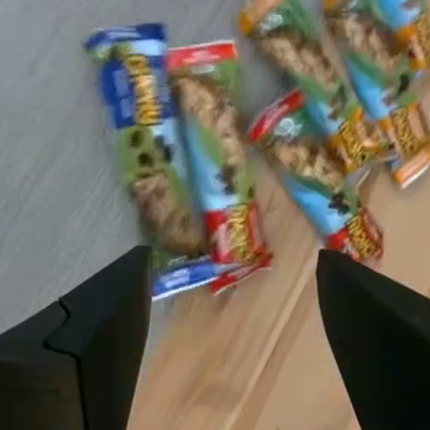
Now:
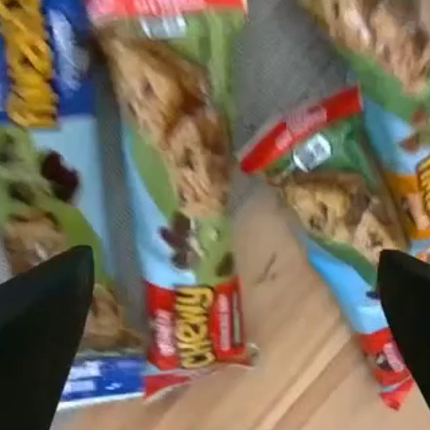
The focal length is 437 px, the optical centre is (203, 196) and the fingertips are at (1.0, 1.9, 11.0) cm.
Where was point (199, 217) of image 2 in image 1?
[236, 164]
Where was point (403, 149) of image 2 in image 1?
[330, 120]
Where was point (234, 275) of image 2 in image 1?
[255, 200]
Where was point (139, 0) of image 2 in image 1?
[192, 56]
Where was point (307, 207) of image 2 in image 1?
[286, 157]
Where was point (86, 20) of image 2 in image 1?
[168, 68]
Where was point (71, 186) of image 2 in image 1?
[171, 153]
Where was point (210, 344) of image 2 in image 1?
[250, 242]
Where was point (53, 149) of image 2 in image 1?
[160, 135]
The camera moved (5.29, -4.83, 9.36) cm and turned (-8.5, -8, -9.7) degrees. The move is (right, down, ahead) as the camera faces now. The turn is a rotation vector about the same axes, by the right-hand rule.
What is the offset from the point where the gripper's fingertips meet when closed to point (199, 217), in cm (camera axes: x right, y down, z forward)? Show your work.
In image 1: (236, 164)
Lens distortion: small
With the camera's turn undone = (236, 164) rotated by (8.5, 8, 9.7) degrees = (310, 108)
Shift in x = 310 - 199 = 111 px
Pixels from centre = 310 - 203 = 107 px
Depth = (focal length * move right - pixels from centre * move ahead) / shift = (437 * 5.29 - 107 * 9.36) / 111 = (2311.73 - 1001.52) / 111 = 1310.21 / 111 = 11.8 cm
Right of the camera = (x - centre x) * depth / focal length = (199 - 203) * 11.8 / 437 = -0.1 cm
Down from the camera = (y - centre y) * depth / focal length = (217 - 196) * 11.8 / 437 = 0.6 cm
From the fingertips = (right, down, depth) - fingertips = (-0.1, 0.6, 11.8) - (1.0, 1.9, 11.0) = (-1.1, -1.3, 0.8) cm
Between the fingers? maybe
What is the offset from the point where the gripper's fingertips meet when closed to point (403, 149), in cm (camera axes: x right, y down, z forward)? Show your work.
In image 1: (330, 120)
Lens distortion: small
With the camera's turn undone = (330, 120) rotated by (8.5, 8, 9.7) degrees = (423, 75)
Shift in y = 75 - 149 = -74 px
Pixels from centre = 75 - 196 = -121 px
Depth = (focal length * move down - pixels from centre * move ahead) / shift = (437 * (-4.83) - (-121) * 9.36) / (-74) = (-2110.71 - (-1132.56)) / (-74) = -978.15 / (-74) = 13.2 cm
Right of the camera = (x - centre x) * depth / focal length = (403 - 203) * 13.2 / 437 = 6.0 cm
Down from the camera = (y - centre y) * depth / focal length = (149 - 196) * 13.2 / 437 = -1.4 cm
From the fingertips = (right, down, depth) - fingertips = (6.0, -1.4, 13.2) - (1.0, 1.9, 11.0) = (5.0, -3.3, 2.2) cm
Between the fingers? no
